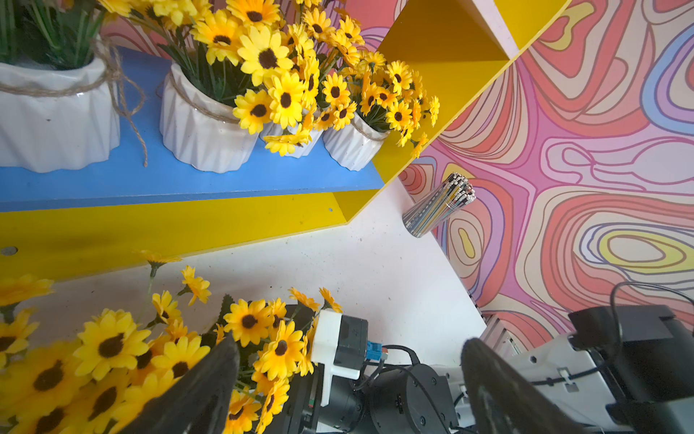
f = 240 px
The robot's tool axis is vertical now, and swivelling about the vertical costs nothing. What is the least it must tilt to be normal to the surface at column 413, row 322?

0 deg

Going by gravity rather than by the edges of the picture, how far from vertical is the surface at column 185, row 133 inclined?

1 deg

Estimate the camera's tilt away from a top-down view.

50 deg

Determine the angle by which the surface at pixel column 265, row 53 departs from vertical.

40 deg

